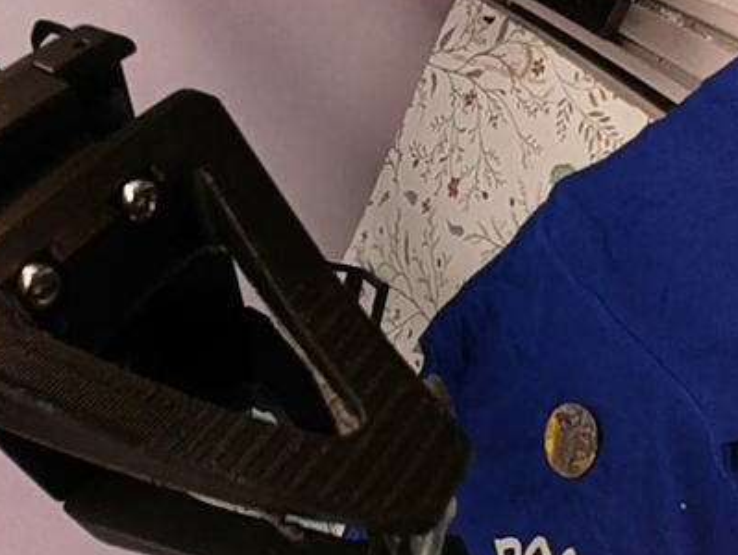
Query: Checking: how far is the spot at (613, 494) from my camera right now in millimeters? Number only.
Result: 309
Query: Give me the direct distance from the spot at (535, 296) to the spot at (213, 152). (Unit: millimeters) Number only.
Result: 324
Query: For this photo, is the spot at (694, 478) or the spot at (535, 296) closer to the camera?
Result: spot at (694, 478)
Query: Q: distance between the spot at (613, 494) and the spot at (694, 478) in millimeters? Number only.
Result: 57
Query: Give the 3D distance separating the spot at (583, 365) and the spot at (28, 132). (Unit: millimeters) Number only.
Result: 319
